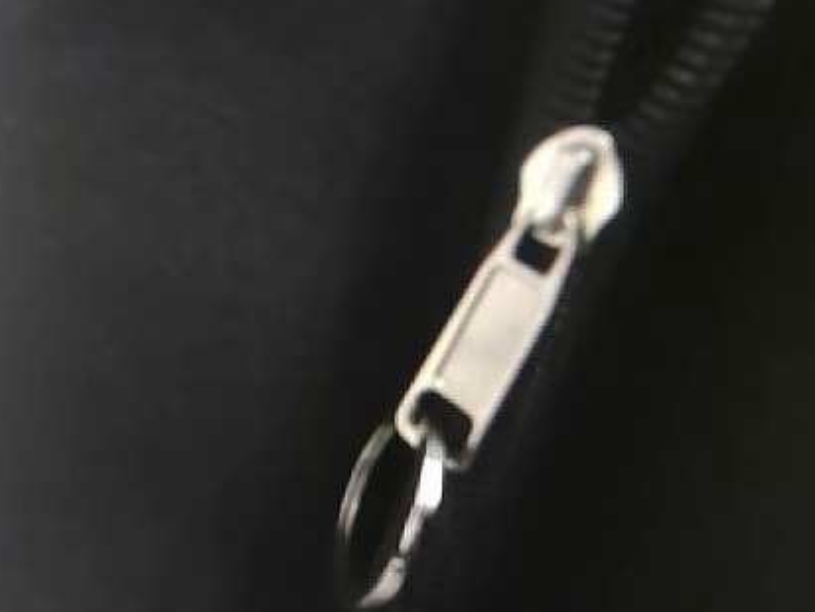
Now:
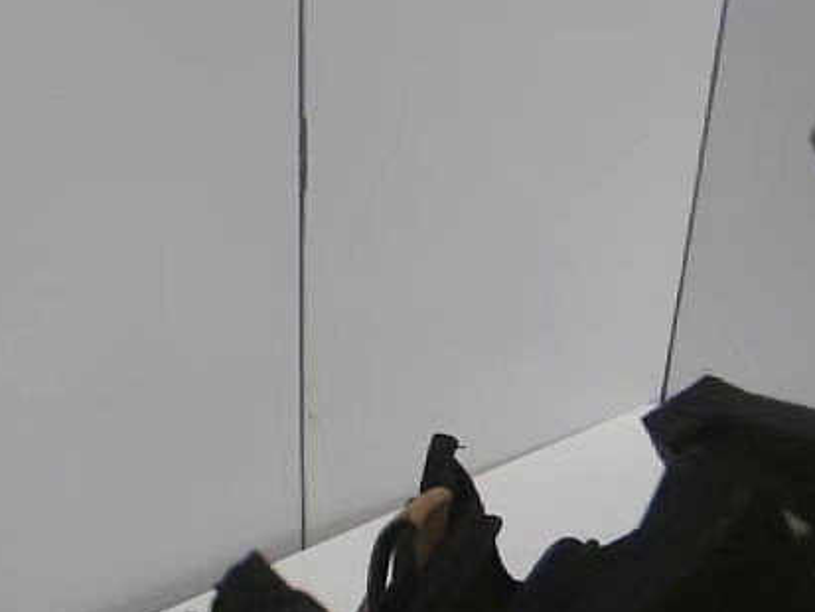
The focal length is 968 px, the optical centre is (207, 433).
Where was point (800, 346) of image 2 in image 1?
out of view
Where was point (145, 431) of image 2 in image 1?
out of view
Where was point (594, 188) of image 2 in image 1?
out of view
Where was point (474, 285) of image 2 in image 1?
out of view
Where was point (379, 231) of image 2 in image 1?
out of view
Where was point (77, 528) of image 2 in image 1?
out of view
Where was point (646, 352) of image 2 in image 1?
out of view
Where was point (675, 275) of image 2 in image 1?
out of view
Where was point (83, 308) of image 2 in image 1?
out of view
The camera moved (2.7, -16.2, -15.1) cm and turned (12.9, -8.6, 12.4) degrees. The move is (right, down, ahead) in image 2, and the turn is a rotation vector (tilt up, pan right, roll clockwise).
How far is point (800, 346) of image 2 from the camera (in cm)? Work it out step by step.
Same point in image 1: out of view, so can't triangulate
Estimated depth ≈ 76.2 cm
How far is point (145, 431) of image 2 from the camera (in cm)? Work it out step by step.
Same point in image 1: out of view, so can't triangulate
Estimated depth ≈ 54.9 cm
